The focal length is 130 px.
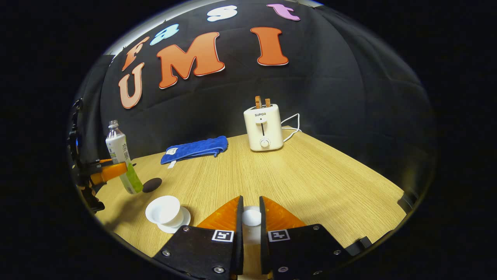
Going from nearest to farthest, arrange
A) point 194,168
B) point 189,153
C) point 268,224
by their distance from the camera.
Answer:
point 268,224
point 194,168
point 189,153

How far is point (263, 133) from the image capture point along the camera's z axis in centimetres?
40.8

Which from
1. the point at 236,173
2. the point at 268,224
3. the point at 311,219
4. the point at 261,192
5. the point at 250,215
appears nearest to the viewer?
the point at 268,224

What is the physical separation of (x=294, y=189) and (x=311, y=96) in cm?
58.0

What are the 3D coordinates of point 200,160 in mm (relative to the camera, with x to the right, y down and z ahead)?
(-194, 80, 470)

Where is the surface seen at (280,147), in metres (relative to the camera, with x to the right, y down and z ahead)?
(0.118, 0.015, 0.447)

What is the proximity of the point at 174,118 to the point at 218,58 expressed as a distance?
423 mm

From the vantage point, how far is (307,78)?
53.3cm

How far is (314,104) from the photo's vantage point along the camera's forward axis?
57.7 cm

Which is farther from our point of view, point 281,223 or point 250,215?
point 250,215

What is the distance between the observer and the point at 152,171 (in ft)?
1.426

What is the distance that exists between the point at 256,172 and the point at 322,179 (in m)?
0.171

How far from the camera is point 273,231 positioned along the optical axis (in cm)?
6.8

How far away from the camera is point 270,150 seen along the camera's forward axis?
44.5cm

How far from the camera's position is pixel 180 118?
59.8 cm

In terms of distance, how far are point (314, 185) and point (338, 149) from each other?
50.9 cm

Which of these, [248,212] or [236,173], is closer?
[248,212]

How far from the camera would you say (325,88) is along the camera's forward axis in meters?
0.498

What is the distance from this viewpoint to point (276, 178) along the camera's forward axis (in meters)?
0.278

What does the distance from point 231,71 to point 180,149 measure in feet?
1.668

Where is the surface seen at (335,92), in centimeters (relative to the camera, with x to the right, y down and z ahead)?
(44.2, -29.6, 46.4)

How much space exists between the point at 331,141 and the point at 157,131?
102.4cm

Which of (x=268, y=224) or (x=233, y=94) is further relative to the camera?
(x=233, y=94)
